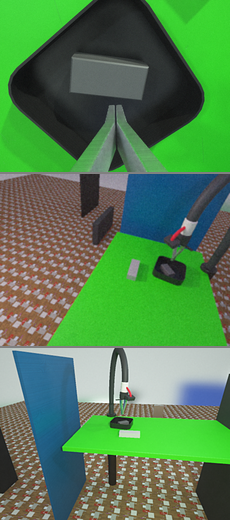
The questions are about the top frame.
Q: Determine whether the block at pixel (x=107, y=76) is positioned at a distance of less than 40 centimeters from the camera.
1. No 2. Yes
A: 2. Yes
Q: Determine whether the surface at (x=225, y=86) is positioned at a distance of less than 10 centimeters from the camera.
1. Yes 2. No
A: 2. No
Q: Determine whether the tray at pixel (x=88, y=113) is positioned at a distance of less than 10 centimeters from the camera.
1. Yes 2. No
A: 2. No
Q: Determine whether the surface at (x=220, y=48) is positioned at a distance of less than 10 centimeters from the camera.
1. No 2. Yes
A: 1. No
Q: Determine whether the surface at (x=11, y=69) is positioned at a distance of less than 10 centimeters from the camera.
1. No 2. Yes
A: 1. No
